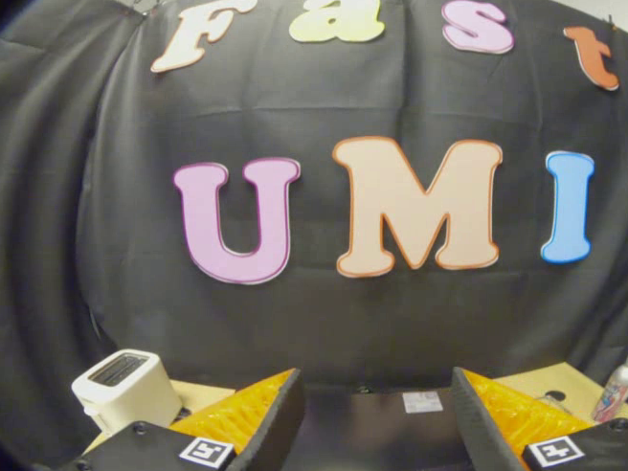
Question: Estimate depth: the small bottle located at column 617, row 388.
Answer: 30.4 centimetres

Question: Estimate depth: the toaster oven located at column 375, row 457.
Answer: 25.9 centimetres

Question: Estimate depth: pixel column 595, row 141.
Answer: 54.5 centimetres

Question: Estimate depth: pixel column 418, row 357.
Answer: 65.3 centimetres

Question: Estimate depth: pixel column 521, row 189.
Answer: 58.7 centimetres

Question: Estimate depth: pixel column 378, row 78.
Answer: 59.1 centimetres

